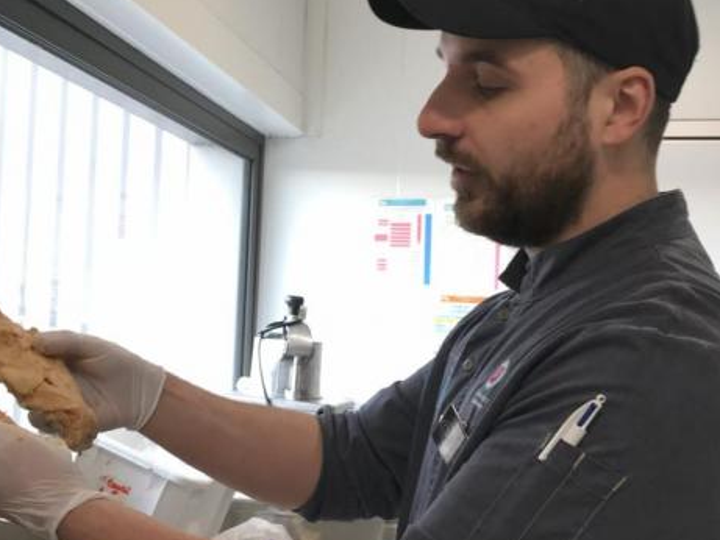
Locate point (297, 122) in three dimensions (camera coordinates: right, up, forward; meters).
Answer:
(-0.22, 0.51, 3.40)

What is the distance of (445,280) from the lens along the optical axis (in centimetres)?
341

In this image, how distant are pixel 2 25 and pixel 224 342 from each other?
1677mm

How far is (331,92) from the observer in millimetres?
3484

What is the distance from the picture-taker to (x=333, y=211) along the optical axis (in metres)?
3.46

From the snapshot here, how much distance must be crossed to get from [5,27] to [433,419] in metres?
1.23

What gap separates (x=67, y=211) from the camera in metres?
2.35

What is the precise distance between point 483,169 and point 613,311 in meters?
0.24

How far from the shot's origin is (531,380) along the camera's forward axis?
3.18ft

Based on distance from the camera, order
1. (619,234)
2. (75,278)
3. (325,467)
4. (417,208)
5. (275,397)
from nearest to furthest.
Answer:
(619,234) → (325,467) → (75,278) → (275,397) → (417,208)

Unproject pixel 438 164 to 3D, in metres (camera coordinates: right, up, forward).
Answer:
(0.27, 0.37, 3.41)

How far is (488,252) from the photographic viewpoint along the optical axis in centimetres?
339

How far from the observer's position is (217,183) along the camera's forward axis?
3.39m

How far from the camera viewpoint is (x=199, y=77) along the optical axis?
105 inches

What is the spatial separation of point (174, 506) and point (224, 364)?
1.51 metres

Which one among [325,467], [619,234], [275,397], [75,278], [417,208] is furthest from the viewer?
[417,208]

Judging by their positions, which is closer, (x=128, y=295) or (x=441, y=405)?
(x=441, y=405)

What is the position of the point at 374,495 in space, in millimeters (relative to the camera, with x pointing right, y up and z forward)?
(21, -334, 1449)

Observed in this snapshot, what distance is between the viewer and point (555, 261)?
1.15 m

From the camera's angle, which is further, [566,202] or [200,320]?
[200,320]

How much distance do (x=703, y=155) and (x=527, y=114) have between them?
2.39m

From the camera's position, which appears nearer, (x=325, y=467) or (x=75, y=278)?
(x=325, y=467)

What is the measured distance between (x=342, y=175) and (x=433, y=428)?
7.66ft
